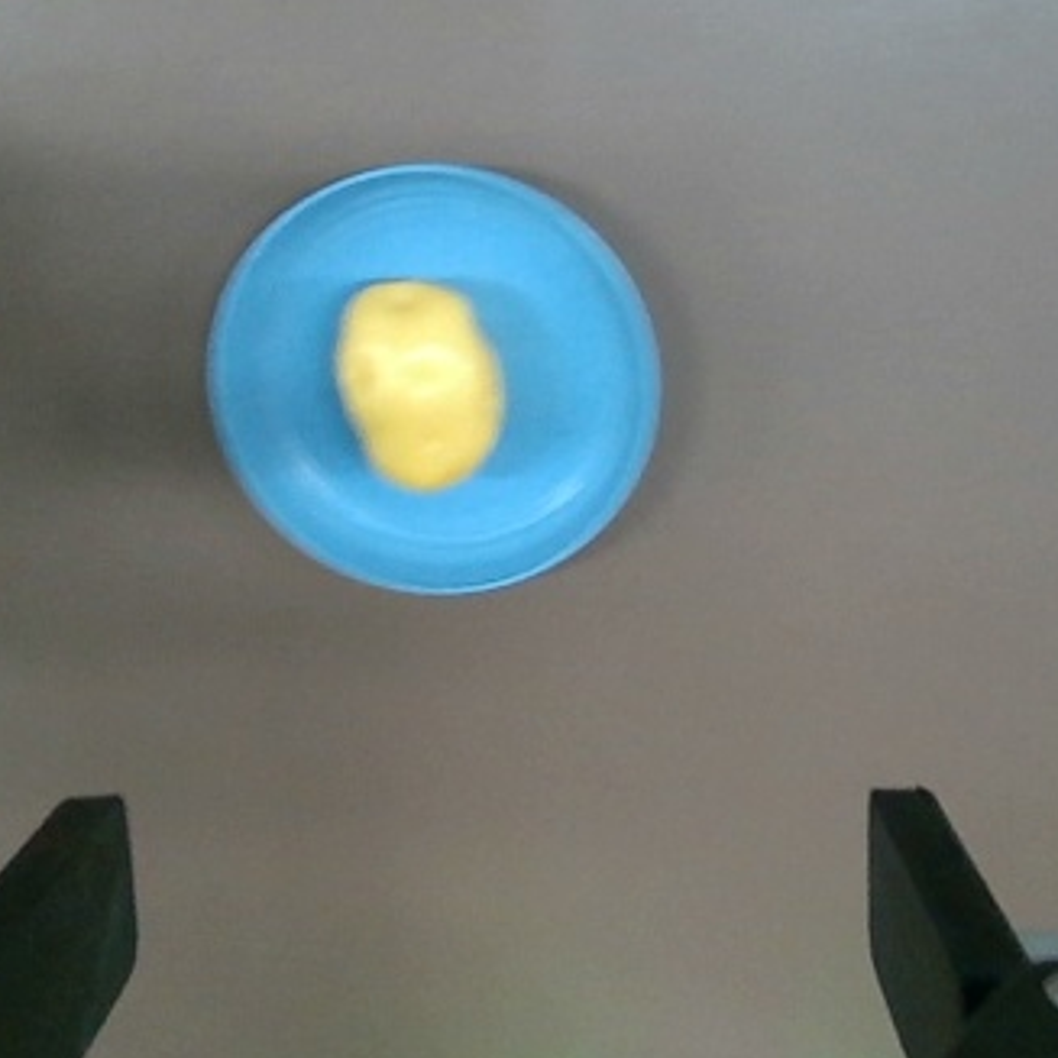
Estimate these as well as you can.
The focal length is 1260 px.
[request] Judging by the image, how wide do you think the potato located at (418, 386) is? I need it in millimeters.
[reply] 67 mm
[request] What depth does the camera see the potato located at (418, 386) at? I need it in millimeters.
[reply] 518 mm
